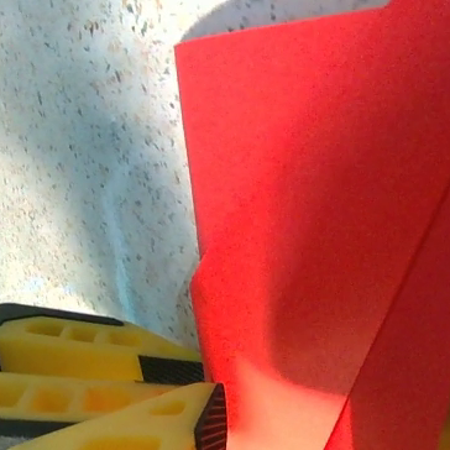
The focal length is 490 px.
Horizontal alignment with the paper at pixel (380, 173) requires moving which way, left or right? Right.
